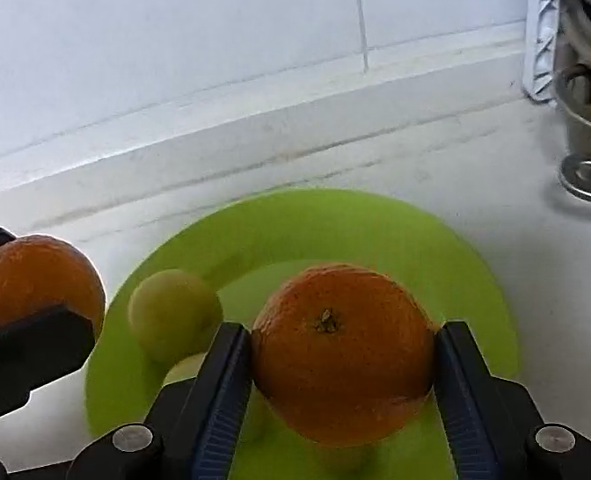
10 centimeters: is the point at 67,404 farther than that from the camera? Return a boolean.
True
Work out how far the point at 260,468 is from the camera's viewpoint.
~24.0 centimeters
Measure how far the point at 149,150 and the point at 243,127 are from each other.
~6.9 centimeters
